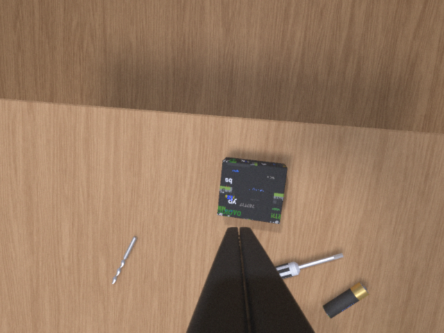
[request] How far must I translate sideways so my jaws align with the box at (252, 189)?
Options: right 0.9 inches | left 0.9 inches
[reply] right 0.9 inches
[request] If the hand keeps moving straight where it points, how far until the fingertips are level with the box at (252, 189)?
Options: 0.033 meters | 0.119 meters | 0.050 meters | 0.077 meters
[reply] 0.119 meters
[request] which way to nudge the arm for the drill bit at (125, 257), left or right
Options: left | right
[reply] left
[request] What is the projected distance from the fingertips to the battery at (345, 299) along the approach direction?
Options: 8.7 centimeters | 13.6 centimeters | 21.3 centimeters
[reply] 8.7 centimeters
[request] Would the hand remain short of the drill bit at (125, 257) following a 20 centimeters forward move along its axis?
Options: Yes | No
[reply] No
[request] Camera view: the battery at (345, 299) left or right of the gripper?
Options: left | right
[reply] right
